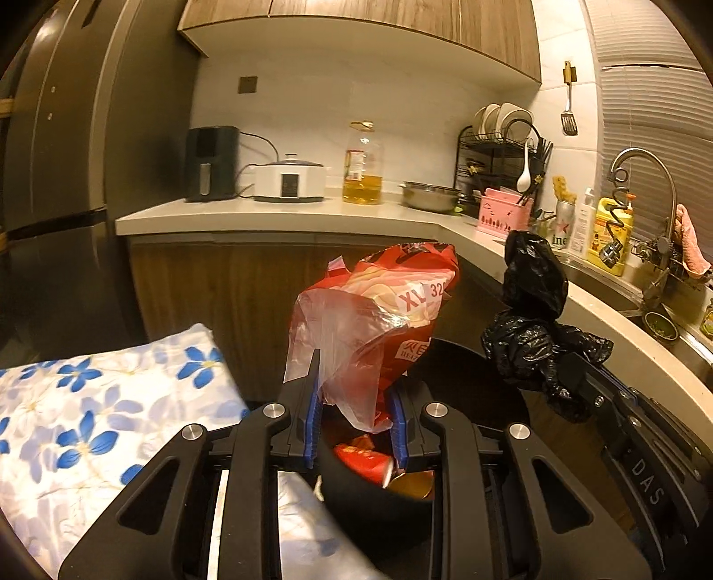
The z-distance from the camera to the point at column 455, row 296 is 69.4cm.
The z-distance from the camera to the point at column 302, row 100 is 100.7cm.
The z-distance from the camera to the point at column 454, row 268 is 11.0cm.
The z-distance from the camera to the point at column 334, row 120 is 106.9cm.
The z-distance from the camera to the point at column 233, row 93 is 93.2cm.
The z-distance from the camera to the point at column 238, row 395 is 33.1cm.
